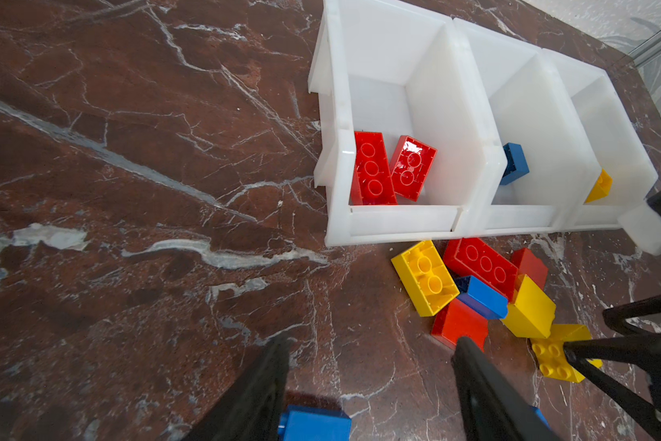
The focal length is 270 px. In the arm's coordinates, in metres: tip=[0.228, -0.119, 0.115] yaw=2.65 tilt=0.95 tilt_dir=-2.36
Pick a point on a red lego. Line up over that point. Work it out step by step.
Red lego: at (470, 256)
Where the gripper would land: (307, 343)
Offset right in the image ≈ 0.135 m
Offset up in the image ≈ 0.062 m
Image right, in the arm's axes = (cos(yaw), sin(yaw)) = (cos(2.65), sin(2.65)) = (-0.882, 0.472)
Image up, in the arm's axes = (-sin(yaw), cos(yaw)) = (-0.472, -0.882)
Move = offset right · image right + offset up · image up = 0.135 · (-0.882, 0.472) + 0.062 · (-0.472, -0.882) = (-0.148, 0.009) m
Target = tip + move = (0.228, -0.119) + (-0.148, 0.009) = (0.080, -0.110) m
Length of the move = √((-0.148)² + 0.009²) = 0.148 m
Already lined up (within 0.02 m)? 0.148 ≥ 0.02, so no
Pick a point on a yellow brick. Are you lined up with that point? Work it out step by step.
Yellow brick: at (419, 265)
Where the gripper would land: (307, 343)
Offset right in the image ≈ 0.083 m
Offset up in the image ≈ 0.052 m
Image right, in the arm's axes = (cos(yaw), sin(yaw)) = (cos(2.65), sin(2.65)) = (-0.882, 0.472)
Image up, in the arm's axes = (-sin(yaw), cos(yaw)) = (-0.472, -0.882)
Move = offset right · image right + offset up · image up = 0.083 · (-0.882, 0.472) + 0.052 · (-0.472, -0.882) = (-0.098, -0.007) m
Target = tip + move = (0.228, -0.119) + (-0.098, -0.007) = (0.130, -0.126) m
Length of the move = √((-0.098)² + (-0.007)²) = 0.098 m
Lined up (within 0.02 m)? 0.098 ≥ 0.02, so no
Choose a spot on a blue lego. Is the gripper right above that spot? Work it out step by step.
Blue lego: at (516, 171)
Where the gripper would land: (307, 343)
Offset right in the image ≈ 0.197 m
Offset up in the image ≈ 0.147 m
Image right, in the arm's axes = (cos(yaw), sin(yaw)) = (cos(2.65), sin(2.65)) = (-0.882, 0.472)
Image up, in the arm's axes = (-sin(yaw), cos(yaw)) = (-0.472, -0.882)
Move = offset right · image right + offset up · image up = 0.197 · (-0.882, 0.472) + 0.147 · (-0.472, -0.882) = (-0.243, -0.037) m
Target = tip + move = (0.228, -0.119) + (-0.243, -0.037) = (-0.015, -0.156) m
Length of the move = √((-0.243)² + (-0.037)²) = 0.246 m
Lined up (within 0.02 m)? 0.246 ≥ 0.02, so no
